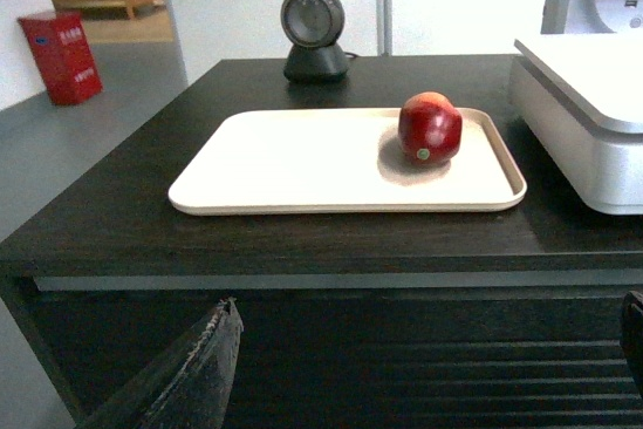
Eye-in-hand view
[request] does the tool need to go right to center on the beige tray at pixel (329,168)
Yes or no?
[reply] No.
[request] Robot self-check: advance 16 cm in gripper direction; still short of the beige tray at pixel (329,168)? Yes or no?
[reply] Yes.
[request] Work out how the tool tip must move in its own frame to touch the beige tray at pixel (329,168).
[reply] Left: 6.2 cm; down: 13.1 cm; forward: 34.2 cm.
